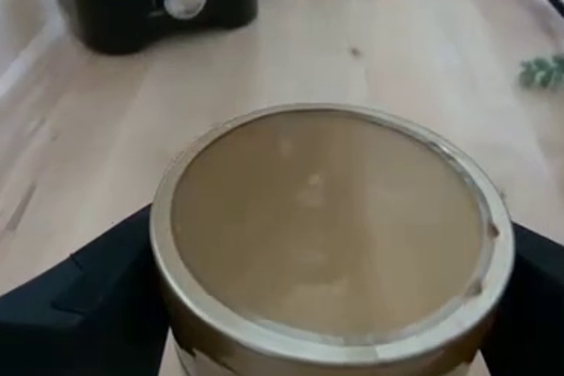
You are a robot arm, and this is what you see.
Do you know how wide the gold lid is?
5.7 cm.
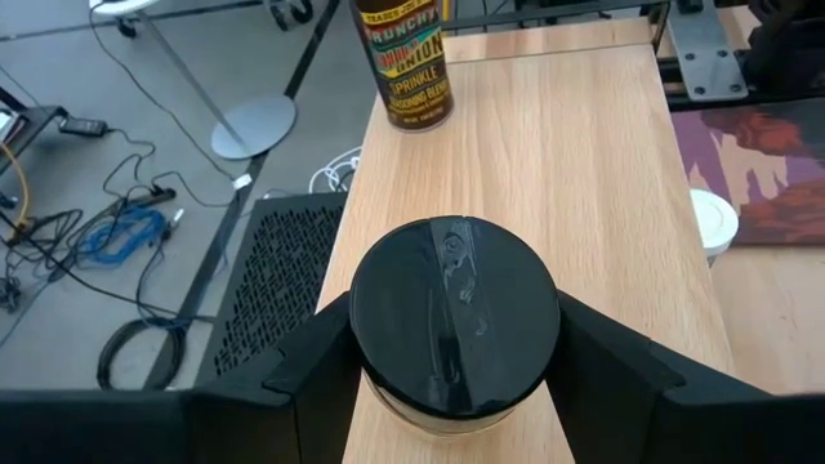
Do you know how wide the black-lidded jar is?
4.4 cm.
